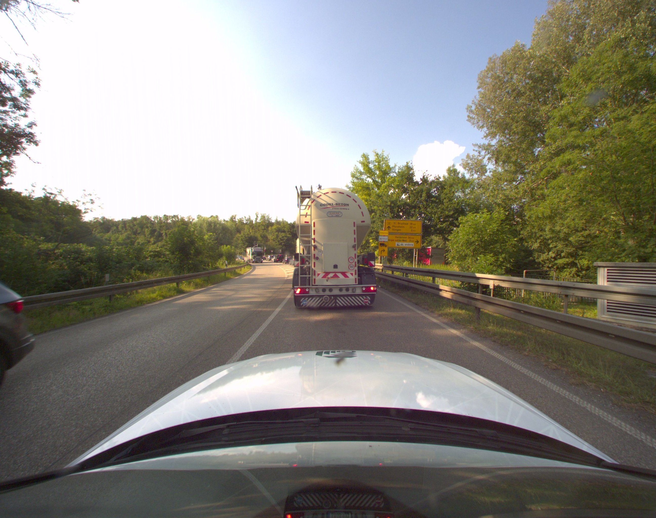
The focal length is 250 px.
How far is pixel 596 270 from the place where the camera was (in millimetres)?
6783

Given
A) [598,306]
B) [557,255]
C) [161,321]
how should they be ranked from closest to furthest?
1. [161,321]
2. [598,306]
3. [557,255]

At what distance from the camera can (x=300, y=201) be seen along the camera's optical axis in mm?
7975

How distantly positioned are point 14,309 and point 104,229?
20.3 m

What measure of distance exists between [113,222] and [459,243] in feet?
82.7

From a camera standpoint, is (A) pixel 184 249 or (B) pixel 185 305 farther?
(A) pixel 184 249

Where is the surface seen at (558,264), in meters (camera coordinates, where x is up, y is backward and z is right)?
(-0.60, -21.20, 19.50)

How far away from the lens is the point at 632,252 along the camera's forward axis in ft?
26.3

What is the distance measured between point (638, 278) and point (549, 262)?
64.2ft

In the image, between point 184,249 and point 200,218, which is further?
point 200,218

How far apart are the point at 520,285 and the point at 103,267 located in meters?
22.9

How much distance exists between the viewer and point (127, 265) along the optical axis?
17.5 m

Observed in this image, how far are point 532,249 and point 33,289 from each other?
1233 inches

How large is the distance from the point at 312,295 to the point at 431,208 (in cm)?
2078

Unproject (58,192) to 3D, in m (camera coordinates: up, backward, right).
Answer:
(4.61, -17.55, -19.56)

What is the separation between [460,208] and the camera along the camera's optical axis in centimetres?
2584

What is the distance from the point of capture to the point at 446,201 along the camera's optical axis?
926 inches

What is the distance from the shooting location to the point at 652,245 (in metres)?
7.71

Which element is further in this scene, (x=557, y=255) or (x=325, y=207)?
(x=557, y=255)

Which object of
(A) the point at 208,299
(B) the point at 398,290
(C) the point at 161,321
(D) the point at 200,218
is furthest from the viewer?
(D) the point at 200,218

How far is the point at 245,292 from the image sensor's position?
11.1m

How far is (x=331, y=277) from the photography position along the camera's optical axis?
7.23 metres

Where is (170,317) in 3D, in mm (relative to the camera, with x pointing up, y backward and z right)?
(-1575, -6592, -4355)
